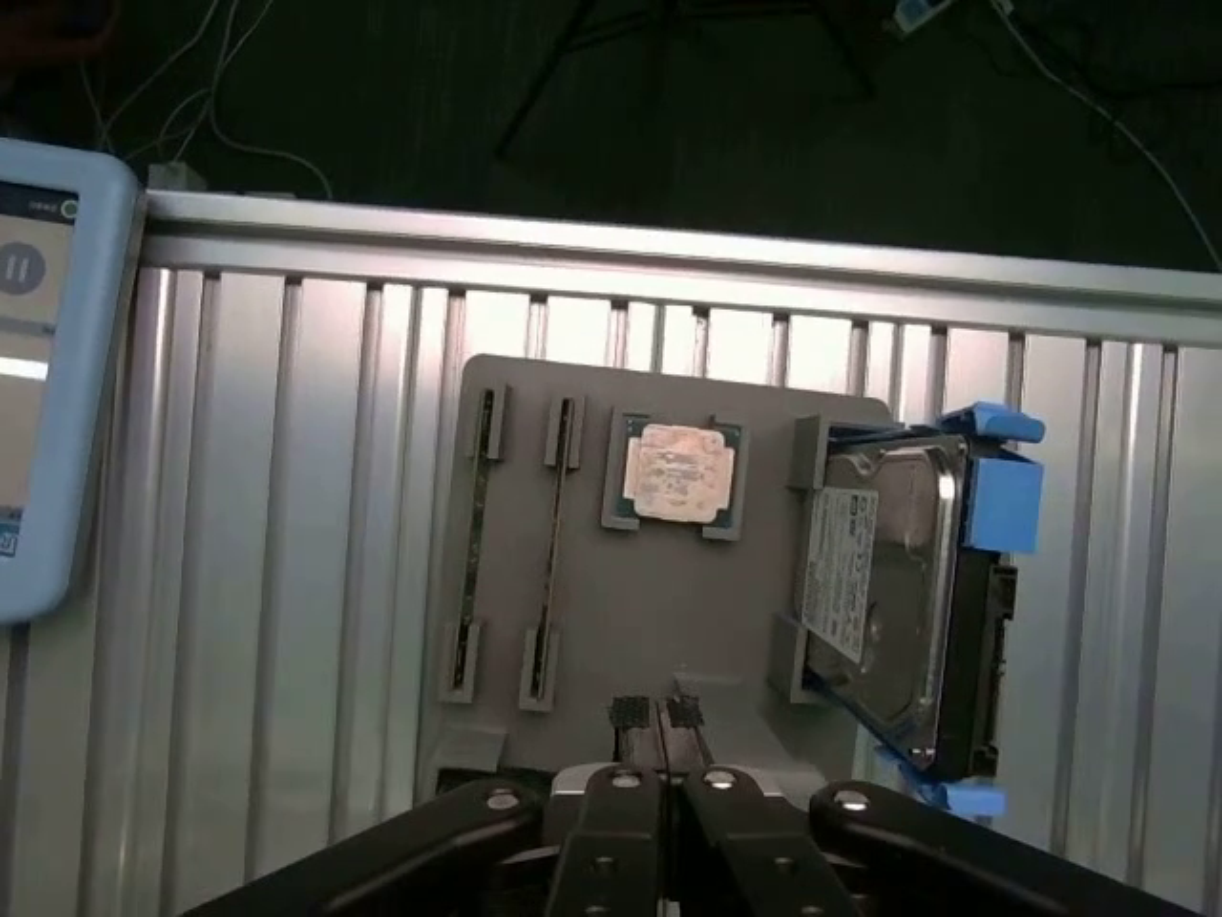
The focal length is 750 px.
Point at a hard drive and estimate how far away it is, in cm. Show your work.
Pixel: (884, 575)
Opposite edges: (906, 438), (906, 759)
Apparent size = 759 − 438 = 321 px
Real size ≈ 10.3 cm
Distance = focal length × real size ÷ apparent size = 750 × 10.3 ÷ 321 = 24.1 cm
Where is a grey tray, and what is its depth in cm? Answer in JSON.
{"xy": [640, 612], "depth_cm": 35.8}
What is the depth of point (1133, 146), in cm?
123.8
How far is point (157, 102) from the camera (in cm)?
121.6
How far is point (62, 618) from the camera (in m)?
0.360
